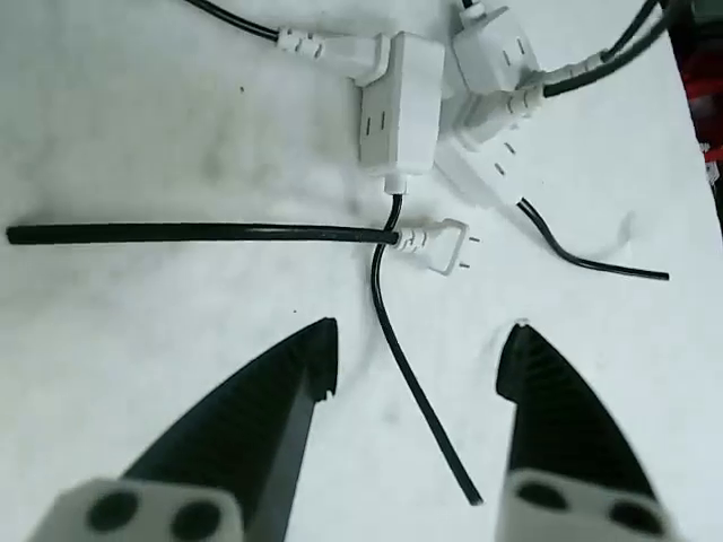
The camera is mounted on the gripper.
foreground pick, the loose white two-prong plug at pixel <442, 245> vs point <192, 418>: point <192, 418>
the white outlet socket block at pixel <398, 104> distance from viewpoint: 18.3 centimeters
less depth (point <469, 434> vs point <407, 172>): point <407, 172>
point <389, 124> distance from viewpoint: 18.6 centimeters
